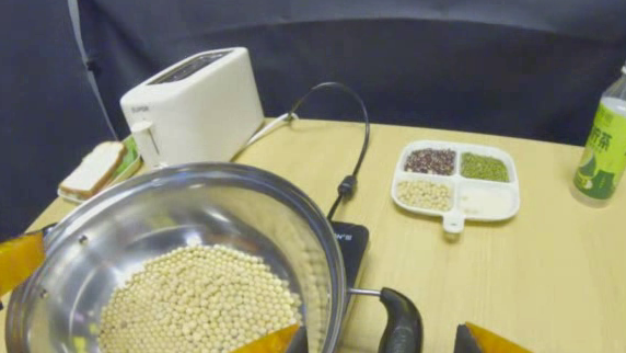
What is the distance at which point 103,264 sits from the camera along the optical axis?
0.896 feet

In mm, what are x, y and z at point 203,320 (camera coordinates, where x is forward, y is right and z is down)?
(233, -86, 117)

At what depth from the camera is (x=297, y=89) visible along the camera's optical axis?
28.22 inches

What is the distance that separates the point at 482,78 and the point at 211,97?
47.5 centimetres

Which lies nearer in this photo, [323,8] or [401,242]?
[401,242]

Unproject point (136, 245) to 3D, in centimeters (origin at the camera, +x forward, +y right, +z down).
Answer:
(29.1, -16.6, 6.7)

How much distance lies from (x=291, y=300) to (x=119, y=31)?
0.846 meters

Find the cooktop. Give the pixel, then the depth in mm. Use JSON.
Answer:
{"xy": [350, 238], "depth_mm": 314}

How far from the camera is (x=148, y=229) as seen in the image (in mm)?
297

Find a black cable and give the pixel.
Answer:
(348, 188)

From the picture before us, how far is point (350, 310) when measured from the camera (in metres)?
0.297

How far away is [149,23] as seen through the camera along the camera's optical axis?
2.263 ft

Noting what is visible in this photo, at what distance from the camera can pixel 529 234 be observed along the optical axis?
0.343 m

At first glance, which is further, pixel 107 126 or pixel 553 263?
pixel 107 126

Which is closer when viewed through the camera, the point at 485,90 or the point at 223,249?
the point at 223,249

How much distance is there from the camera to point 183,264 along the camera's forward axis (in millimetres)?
279

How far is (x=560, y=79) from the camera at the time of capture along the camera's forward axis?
1.704 ft

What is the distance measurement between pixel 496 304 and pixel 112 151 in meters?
0.611

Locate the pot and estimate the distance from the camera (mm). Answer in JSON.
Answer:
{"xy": [138, 232], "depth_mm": 294}

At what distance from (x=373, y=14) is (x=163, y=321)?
0.613m

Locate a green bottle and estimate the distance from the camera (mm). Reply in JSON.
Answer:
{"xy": [610, 134], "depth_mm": 296}
